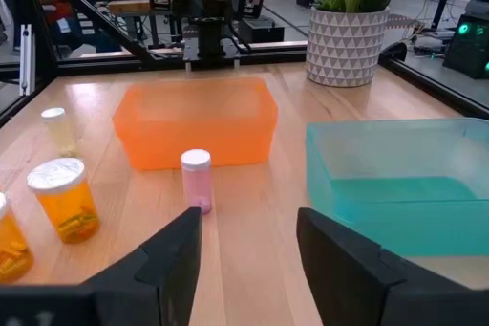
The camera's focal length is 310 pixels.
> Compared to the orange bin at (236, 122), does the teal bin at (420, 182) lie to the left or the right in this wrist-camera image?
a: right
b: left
a
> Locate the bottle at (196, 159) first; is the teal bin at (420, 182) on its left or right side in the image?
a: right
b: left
a
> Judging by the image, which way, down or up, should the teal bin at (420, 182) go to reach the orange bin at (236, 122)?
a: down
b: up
b
